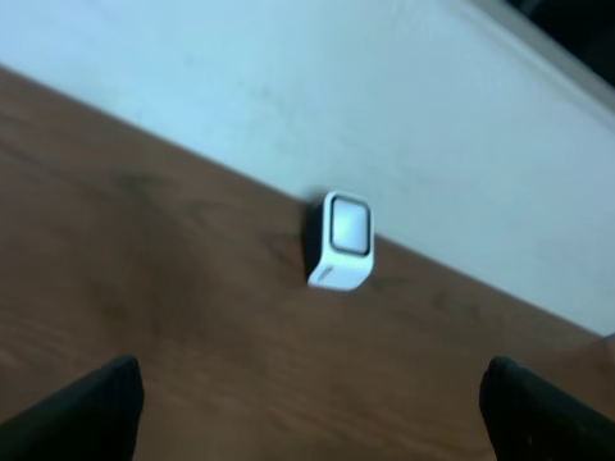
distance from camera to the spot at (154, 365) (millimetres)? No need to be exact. 431
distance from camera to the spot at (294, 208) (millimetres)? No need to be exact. 667
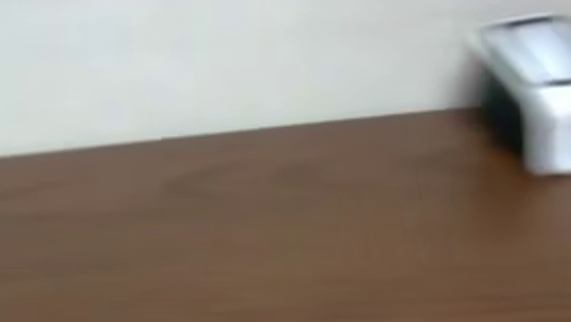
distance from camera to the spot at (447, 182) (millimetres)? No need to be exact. 505
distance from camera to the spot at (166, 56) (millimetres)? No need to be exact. 587
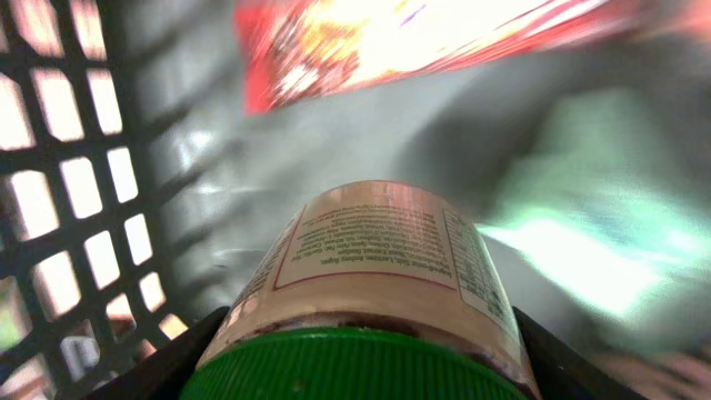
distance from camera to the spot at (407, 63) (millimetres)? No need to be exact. 173
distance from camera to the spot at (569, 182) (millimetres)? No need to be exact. 190
